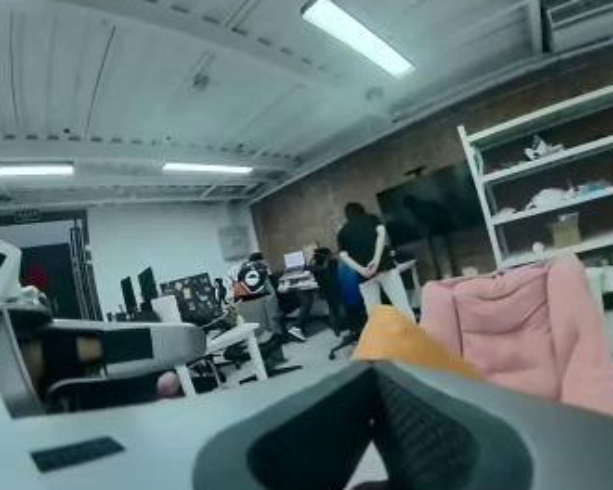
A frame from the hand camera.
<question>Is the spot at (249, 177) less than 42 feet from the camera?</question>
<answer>Yes</answer>
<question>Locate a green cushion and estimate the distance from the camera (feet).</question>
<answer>I don't see a green cushion.</answer>
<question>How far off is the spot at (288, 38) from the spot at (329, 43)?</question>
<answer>Approximately 1.2 feet.</answer>
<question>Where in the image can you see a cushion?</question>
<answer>(407, 340)</answer>
